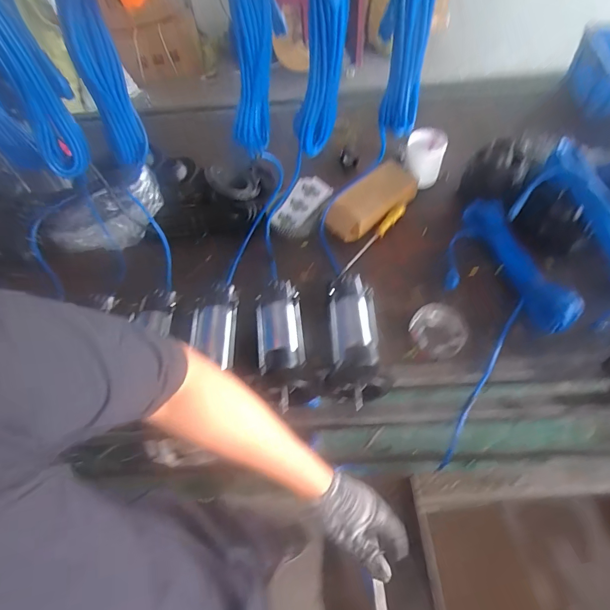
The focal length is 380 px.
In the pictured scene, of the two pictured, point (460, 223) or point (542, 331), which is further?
point (460, 223)

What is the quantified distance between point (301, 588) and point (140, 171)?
4.047ft

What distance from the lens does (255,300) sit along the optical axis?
729 millimetres

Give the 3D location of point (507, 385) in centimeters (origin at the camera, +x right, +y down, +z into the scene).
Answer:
(38.3, 15.2, 71.2)

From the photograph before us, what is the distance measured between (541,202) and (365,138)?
0.484m

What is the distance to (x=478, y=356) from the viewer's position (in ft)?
2.347

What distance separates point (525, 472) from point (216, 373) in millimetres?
538

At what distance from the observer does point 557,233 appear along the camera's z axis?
2.693 ft

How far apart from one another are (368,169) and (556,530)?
792mm

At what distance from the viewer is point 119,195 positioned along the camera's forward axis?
84.5 centimetres

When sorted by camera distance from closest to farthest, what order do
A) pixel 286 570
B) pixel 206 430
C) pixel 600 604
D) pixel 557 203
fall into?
pixel 206 430, pixel 600 604, pixel 557 203, pixel 286 570

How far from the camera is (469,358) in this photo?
718mm

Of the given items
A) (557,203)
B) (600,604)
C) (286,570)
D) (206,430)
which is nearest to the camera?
(206,430)

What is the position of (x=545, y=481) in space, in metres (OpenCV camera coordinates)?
(0.389, 0.285, 0.608)

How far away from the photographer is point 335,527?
1.534ft

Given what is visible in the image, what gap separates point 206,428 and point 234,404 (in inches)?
1.55

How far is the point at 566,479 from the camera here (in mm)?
609

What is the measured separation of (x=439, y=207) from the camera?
925mm

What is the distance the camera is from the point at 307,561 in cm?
117.6

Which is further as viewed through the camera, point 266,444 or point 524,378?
point 524,378

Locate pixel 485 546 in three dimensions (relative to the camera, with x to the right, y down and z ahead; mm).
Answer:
(318, 426, 664)

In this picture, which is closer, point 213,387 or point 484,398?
point 213,387

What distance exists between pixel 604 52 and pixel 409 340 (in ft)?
3.437
